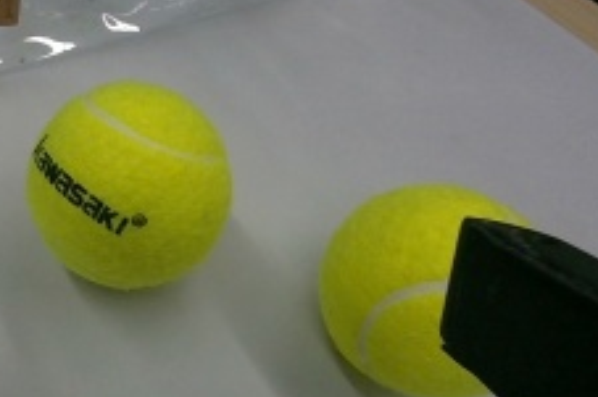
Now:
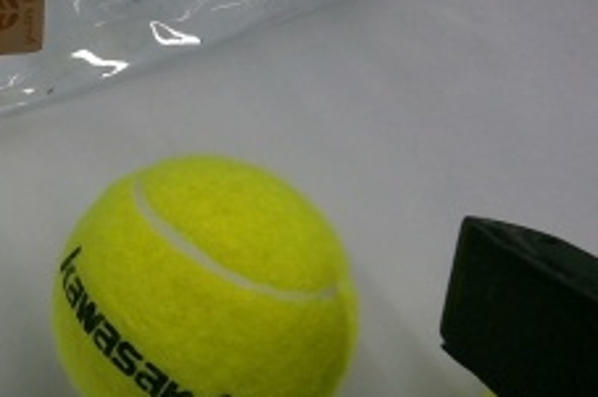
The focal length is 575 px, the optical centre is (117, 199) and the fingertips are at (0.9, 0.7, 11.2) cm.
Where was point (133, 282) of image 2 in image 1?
[81, 146]
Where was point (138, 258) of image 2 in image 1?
[85, 132]
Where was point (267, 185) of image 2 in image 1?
[170, 94]
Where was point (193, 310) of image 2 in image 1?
[119, 159]
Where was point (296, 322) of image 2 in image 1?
[184, 169]
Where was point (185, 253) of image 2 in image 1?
[115, 127]
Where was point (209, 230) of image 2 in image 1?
[130, 113]
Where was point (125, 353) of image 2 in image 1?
[76, 191]
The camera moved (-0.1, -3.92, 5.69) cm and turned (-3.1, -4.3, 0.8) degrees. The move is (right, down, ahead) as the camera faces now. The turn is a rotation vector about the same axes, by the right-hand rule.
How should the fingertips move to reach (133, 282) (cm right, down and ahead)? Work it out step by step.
Match in image 1: (81, 146)
Lens distortion: small
Without the rotation = (81, 146) rotated by (3.1, 4.3, -0.8) degrees = (123, 115)
Parallax in y = 115 - 282 = -167 px
Pixels from centre = 115 - 199 = -84 px
Depth = (focal length · move down - pixels from centre · move ahead) / parallax = (575 · (-3.92) - (-84) · 5.69) / (-167) = (-2254 - (-477.96)) / (-167) = -1776.04 / (-167) = 10.6 cm
Right of the camera = (x - centre x) · depth / focal length = (133 - 117) · 10.6 / 575 = 0.3 cm
Down from the camera = (y - centre y) · depth / focal length = (282 - 199) · 10.6 / 575 = 1.5 cm
Offset = (right, down, depth) - fingertips = (0.3, 1.5, 10.6) - (0.9, 0.7, 11.2) = (-0.6, 0.8, -0.6) cm
Would closing now pinch that exact spot? yes
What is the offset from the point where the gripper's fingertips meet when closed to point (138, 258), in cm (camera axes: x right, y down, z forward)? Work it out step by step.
Match in image 1: (85, 132)
Lens distortion: small
Without the rotation = (85, 132) rotated by (3.1, 4.3, -0.8) degrees = (127, 100)
Parallax in y = 100 - 258 = -158 px
Pixels from centre = 100 - 199 = -99 px
Depth = (focal length · move down - pixels from centre · move ahead) / parallax = (575 · (-3.92) - (-99) · 5.69) / (-158) = (-2254 - (-563.31)) / (-158) = -1690.69 / (-158) = 10.7 cm
Right of the camera = (x - centre x) · depth / focal length = (138 - 117) · 10.7 / 575 = 0.4 cm
Down from the camera = (y - centre y) · depth / focal length = (258 - 199) · 10.7 / 575 = 1.1 cm
Offset = (right, down, depth) - fingertips = (0.4, 1.1, 10.7) - (0.9, 0.7, 11.2) = (-0.5, 0.4, -0.5) cm
Would closing now pinch that exact spot? yes
